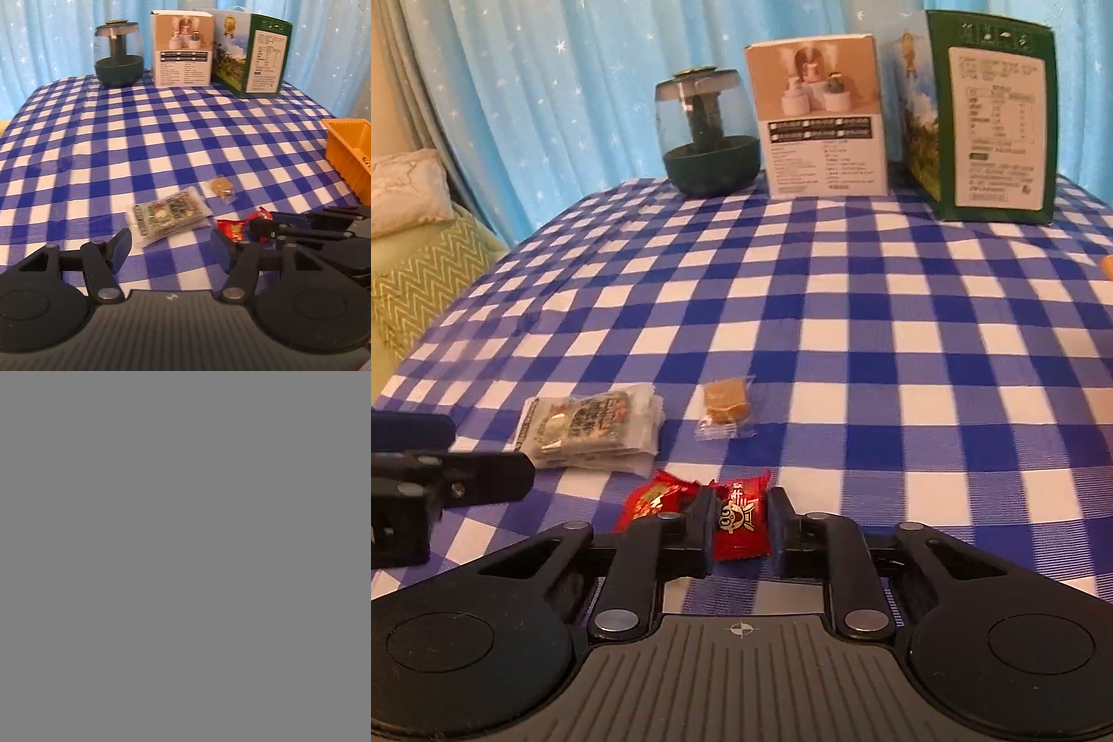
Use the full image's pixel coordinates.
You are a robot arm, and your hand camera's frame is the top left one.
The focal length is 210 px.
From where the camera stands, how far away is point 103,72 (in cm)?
42.1

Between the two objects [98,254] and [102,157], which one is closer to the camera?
[98,254]

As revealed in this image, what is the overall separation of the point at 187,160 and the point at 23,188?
0.796 ft

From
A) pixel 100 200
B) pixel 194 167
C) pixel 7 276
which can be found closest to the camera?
pixel 7 276

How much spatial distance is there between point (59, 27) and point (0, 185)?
0.679 meters

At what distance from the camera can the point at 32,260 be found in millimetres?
69

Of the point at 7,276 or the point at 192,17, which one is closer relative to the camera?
the point at 7,276

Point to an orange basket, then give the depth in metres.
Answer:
(348, 148), 0.252 metres

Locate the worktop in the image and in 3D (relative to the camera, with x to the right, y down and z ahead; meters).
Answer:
[148, 137], at (-0.057, -0.076, 0.323)

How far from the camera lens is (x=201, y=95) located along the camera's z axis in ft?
1.422

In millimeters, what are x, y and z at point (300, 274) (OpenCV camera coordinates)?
(43, 33, 66)

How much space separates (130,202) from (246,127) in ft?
0.806

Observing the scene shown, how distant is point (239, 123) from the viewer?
1.213 feet

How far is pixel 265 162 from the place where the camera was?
30.8 centimetres

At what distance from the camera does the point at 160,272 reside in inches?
7.53

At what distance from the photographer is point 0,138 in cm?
30.6

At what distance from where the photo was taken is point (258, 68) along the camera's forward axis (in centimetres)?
39.8

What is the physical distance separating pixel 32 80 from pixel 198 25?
0.749 m

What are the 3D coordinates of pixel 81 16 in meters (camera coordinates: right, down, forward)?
(-0.352, -0.594, 0.499)
